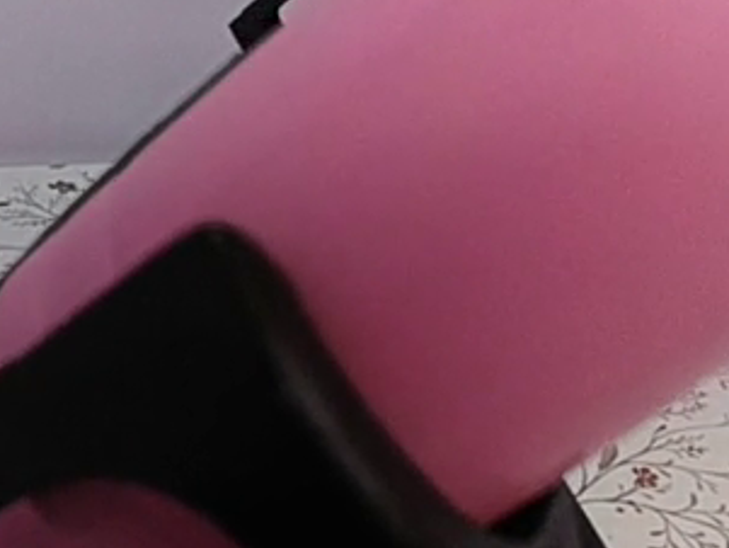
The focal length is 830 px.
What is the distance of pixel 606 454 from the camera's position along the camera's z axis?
0.408 m

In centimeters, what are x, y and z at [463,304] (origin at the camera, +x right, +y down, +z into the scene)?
(0.5, 0.2, 4.3)

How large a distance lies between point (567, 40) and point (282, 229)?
1.8 cm

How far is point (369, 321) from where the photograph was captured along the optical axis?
44 mm

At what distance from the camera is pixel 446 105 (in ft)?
0.138

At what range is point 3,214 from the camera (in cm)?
46.7

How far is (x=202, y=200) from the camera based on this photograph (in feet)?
0.151

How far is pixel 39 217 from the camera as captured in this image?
18.67 inches

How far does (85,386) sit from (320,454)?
1.3 centimetres

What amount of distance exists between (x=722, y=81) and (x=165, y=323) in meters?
0.031

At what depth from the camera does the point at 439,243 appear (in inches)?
1.66

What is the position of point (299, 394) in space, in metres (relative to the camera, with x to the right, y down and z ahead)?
(-0.003, 0.006, 0.041)

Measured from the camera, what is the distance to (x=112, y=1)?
0.528 metres

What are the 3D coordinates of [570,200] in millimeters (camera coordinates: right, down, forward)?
(10, -4, 41)

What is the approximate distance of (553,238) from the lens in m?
0.041

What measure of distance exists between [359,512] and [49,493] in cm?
1.9
